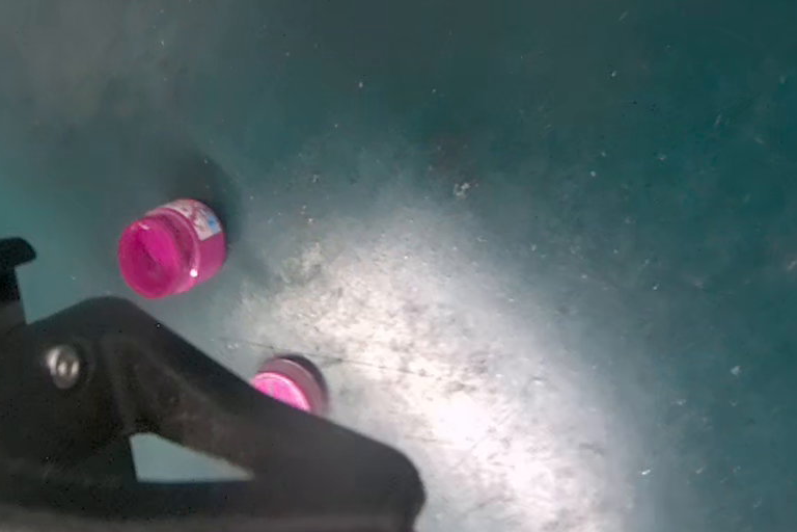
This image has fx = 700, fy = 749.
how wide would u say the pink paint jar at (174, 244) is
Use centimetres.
4.5
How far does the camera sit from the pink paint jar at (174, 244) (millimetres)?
275
